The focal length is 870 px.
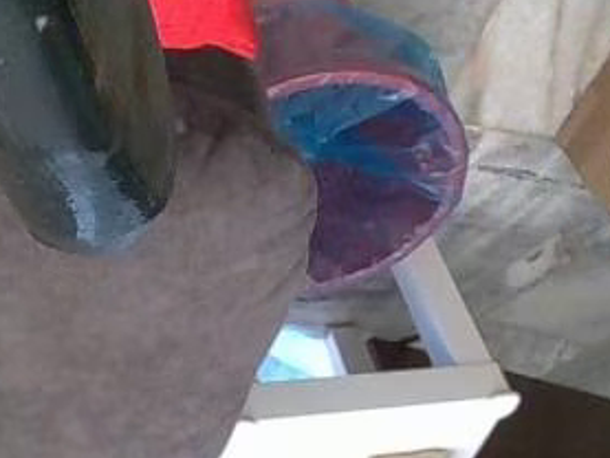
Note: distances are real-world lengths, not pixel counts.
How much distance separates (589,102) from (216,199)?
0.87 m

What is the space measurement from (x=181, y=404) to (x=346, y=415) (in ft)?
1.64

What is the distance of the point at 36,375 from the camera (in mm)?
386

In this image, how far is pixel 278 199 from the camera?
1.254 ft

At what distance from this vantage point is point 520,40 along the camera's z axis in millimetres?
1047

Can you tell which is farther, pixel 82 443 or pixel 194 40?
pixel 82 443

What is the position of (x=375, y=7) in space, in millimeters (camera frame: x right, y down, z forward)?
(79, -246, 964)

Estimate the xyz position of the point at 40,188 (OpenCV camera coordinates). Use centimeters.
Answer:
(-2.4, -0.4, 8.1)

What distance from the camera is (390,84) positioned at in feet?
2.33

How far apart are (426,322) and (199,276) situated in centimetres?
70.4

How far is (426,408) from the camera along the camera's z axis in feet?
3.07

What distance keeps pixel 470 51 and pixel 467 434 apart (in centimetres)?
45.4

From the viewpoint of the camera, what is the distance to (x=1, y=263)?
34.7 cm

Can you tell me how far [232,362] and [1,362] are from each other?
0.350 feet

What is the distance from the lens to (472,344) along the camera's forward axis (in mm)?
1018

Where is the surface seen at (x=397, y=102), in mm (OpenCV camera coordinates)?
(82, -111, 762)

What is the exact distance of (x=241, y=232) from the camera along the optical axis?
37.5 cm

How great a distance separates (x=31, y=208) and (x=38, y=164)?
13 mm

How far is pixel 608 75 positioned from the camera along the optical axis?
1.09 meters
